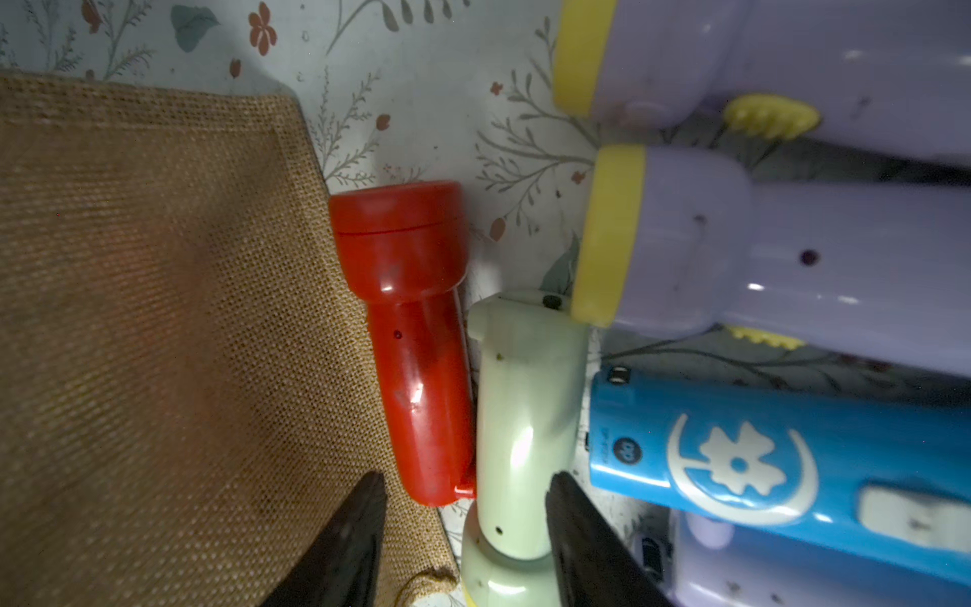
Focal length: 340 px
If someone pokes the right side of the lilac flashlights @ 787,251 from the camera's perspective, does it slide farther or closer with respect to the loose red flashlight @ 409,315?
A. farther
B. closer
B
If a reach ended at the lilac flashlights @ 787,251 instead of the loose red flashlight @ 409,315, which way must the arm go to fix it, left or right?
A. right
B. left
B
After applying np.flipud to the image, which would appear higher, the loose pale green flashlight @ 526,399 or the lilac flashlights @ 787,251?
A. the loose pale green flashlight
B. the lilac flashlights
A
